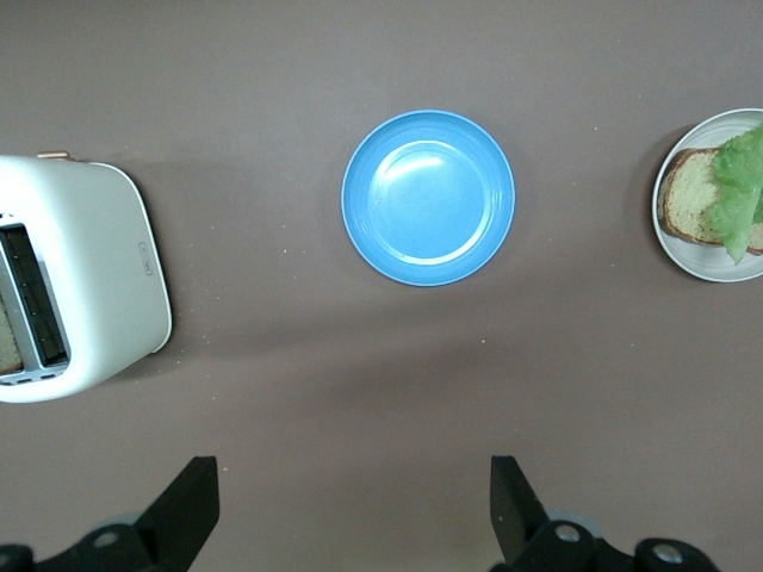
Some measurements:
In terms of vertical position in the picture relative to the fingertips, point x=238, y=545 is further down.
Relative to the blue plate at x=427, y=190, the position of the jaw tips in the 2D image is lower.
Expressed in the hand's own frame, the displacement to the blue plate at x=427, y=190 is 2.3 inches to the right, 5.8 inches up and 15.4 inches forward.
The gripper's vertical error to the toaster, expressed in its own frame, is 1.7 inches up.
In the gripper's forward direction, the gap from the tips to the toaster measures 10.0 inches.
